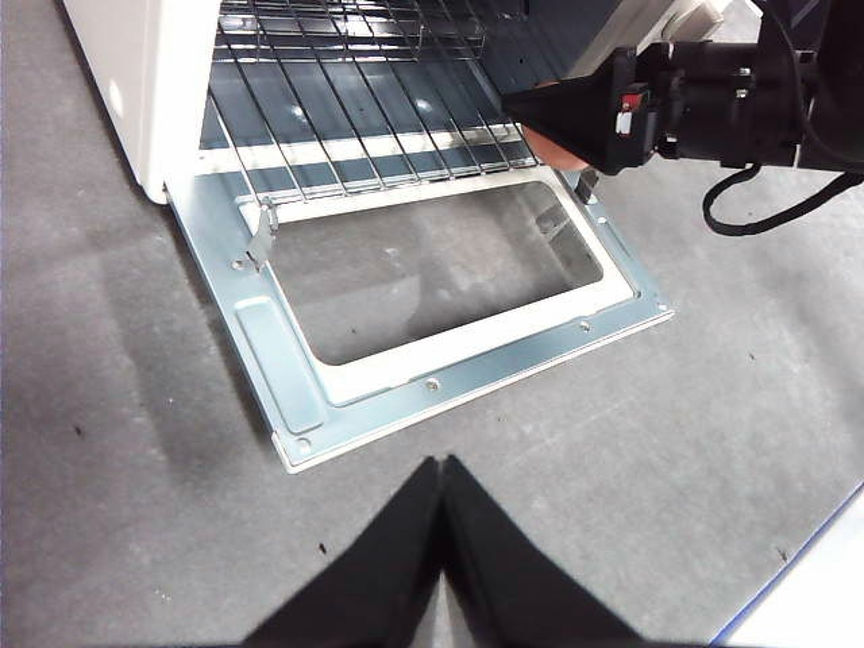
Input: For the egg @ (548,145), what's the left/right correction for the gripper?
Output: Roughly 0.068 m right.
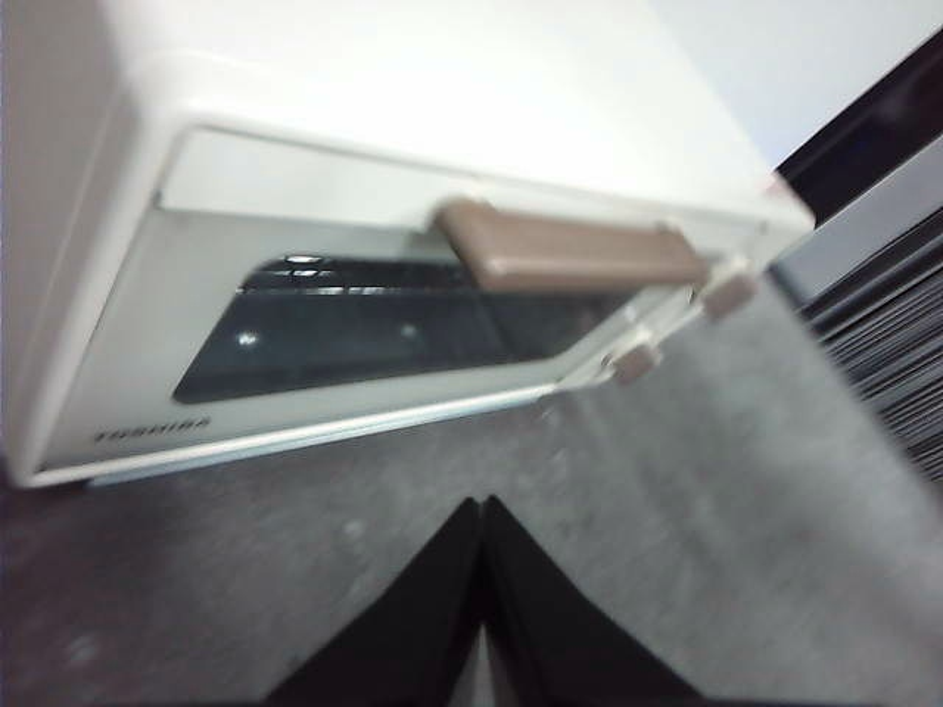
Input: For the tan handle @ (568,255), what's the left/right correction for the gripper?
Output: Roughly 0.026 m right.
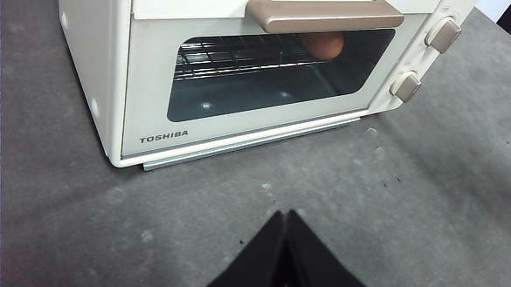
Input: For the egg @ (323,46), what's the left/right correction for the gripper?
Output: Roughly 0.033 m right.
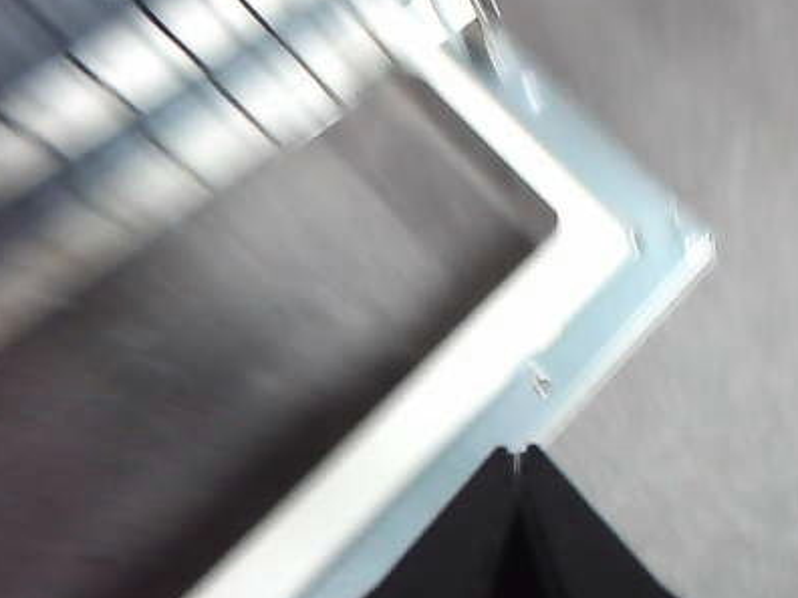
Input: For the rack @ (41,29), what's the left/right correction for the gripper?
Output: Roughly 0.165 m left.
